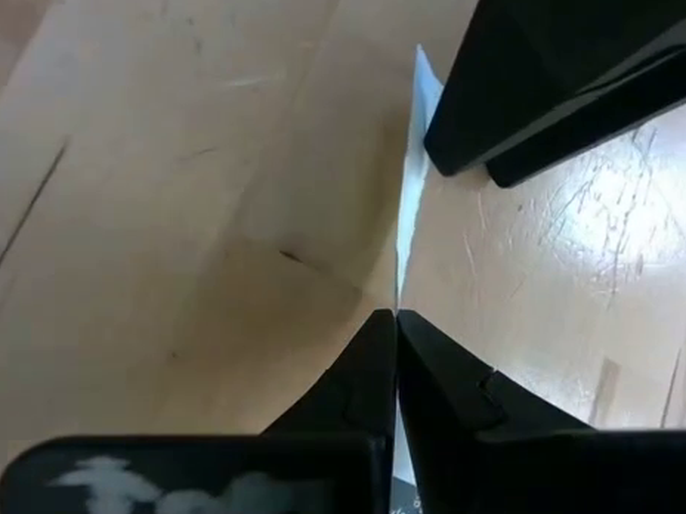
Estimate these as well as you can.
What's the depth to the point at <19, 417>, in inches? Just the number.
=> 3.3
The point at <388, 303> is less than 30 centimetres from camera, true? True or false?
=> true
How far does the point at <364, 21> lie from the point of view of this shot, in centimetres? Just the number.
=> 11.3
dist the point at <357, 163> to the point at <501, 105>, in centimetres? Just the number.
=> 3.6
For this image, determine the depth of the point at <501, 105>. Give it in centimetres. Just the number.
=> 9.0
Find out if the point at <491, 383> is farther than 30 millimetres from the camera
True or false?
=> true
